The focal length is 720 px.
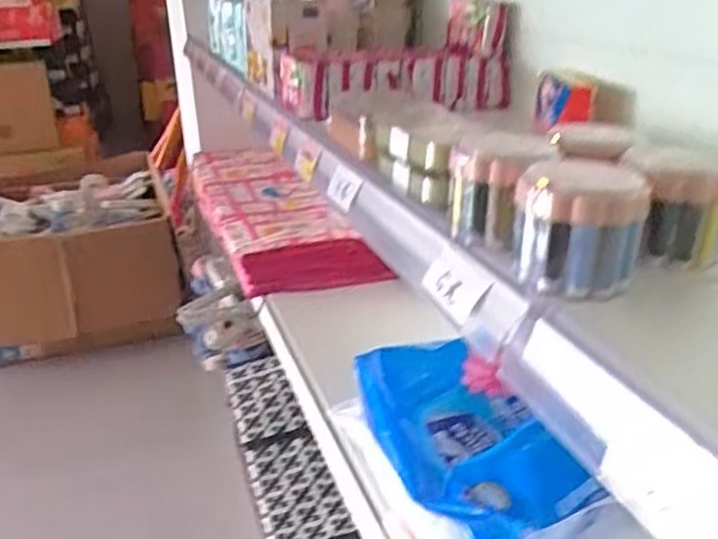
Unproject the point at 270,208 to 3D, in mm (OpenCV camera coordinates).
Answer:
(-204, -142, 1658)

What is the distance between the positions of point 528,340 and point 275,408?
3.892 ft

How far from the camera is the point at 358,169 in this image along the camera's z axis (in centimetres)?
69.5

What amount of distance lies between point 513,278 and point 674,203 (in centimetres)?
11.2

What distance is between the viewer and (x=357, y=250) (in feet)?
4.805

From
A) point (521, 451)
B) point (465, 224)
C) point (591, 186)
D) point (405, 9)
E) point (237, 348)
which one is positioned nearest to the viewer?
point (591, 186)

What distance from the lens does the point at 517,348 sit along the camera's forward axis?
1.404ft

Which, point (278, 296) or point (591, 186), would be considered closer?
point (591, 186)

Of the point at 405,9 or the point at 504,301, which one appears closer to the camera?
the point at 504,301

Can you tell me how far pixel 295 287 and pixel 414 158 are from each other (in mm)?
894

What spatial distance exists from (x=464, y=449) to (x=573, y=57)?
20.93 inches

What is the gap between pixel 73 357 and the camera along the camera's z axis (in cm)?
231.3

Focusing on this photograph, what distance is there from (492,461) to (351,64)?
502 millimetres

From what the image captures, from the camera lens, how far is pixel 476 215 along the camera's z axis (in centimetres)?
50.1

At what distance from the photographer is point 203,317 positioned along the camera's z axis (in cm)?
172.7

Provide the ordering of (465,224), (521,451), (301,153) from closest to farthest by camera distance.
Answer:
(465,224), (521,451), (301,153)

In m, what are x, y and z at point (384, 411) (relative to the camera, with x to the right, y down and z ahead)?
(0.029, 0.163, 0.820)

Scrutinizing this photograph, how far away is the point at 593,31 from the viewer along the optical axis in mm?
949

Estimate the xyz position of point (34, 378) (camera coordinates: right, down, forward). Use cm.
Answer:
(-109.4, 37.0, 241.6)

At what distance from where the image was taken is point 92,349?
230.7 centimetres

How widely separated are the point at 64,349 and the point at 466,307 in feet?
6.896

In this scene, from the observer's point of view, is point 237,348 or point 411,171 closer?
point 411,171

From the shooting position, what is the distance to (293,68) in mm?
935
